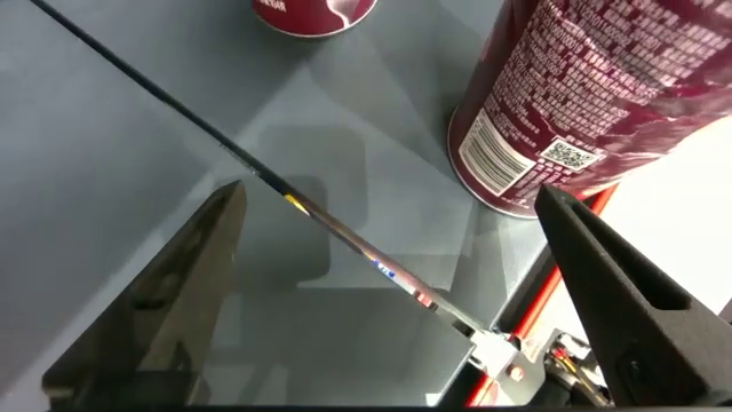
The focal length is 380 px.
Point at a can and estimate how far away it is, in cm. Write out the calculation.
Pixel: (303, 17)
Edges: (262, 18), (361, 18)
Size in the image = 361 - 262 = 99 px
Actual size ≈ 4.7 cm
Distance = focal length * actual size / size in the image = 380 * 4.7 / 99 = 18.0 cm
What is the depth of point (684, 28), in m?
0.070
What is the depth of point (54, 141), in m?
0.173
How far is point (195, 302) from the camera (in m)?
0.091
